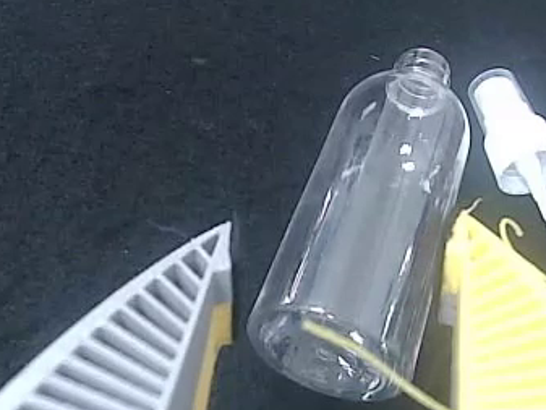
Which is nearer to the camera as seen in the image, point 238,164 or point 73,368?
point 73,368

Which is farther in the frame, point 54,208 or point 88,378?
point 54,208

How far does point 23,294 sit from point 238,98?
101 mm

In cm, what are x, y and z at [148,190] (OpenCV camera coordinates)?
(-4.0, -0.5, 24.3)

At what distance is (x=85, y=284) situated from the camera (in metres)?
0.22

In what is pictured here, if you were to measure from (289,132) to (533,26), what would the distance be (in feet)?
0.43

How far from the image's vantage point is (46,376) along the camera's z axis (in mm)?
97

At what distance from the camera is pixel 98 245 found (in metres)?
0.23

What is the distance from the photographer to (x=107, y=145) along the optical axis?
0.25 meters

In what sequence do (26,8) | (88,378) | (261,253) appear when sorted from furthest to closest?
1. (26,8)
2. (261,253)
3. (88,378)

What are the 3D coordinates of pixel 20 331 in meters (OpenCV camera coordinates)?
(-0.069, 0.034, 0.212)

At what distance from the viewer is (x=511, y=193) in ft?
0.84

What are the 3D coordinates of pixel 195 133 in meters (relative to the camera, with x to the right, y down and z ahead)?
(-0.027, -0.025, 0.259)

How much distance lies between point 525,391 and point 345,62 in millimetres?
210

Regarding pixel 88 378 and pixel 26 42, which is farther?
pixel 26 42

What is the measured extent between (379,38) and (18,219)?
157mm

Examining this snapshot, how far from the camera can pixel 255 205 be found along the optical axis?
0.24 m

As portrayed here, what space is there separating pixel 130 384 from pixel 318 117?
7.26 inches

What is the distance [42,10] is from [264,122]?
0.10 meters

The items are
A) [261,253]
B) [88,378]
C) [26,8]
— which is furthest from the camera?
[26,8]

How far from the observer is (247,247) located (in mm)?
234

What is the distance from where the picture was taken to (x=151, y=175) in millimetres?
247

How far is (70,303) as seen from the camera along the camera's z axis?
21.8 cm
